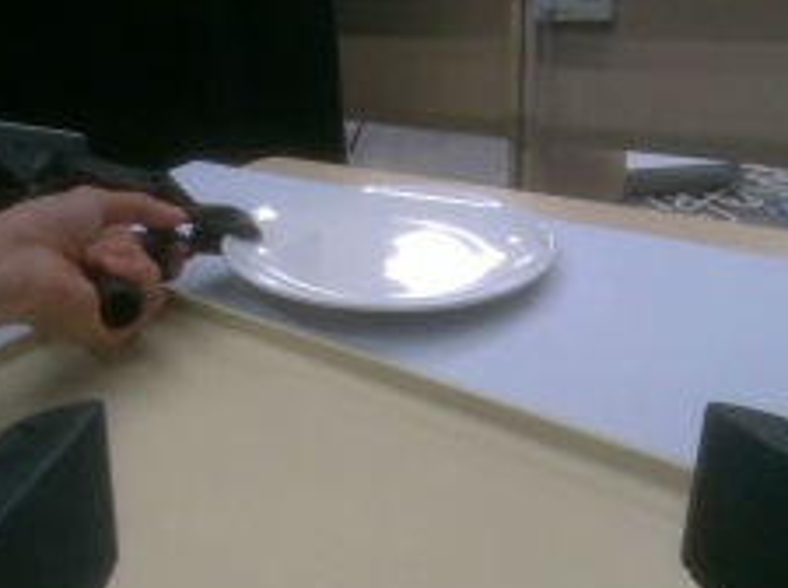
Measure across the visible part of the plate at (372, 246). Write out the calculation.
True size ≈ 20.5 cm
Edge pixels: (225, 248), (551, 248)
Size in the image = 551 - 225 = 326 px
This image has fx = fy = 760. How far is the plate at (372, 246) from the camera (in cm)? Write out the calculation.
Distance from the camera = focal length · true size / size in the image = 760 · 20.5 / 326 = 47.8 cm
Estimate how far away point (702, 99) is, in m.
1.045
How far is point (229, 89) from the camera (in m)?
0.952
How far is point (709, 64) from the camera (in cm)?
101.7
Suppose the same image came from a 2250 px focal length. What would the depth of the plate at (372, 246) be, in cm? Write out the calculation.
Distance from the camera = focal length · true size / size in the image = 2250 · 20.5 / 326 = 141.5 cm
